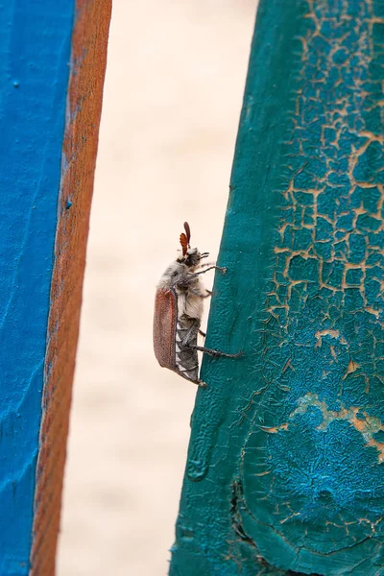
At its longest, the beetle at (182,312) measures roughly 1.2 in.
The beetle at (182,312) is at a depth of 8.5 in.
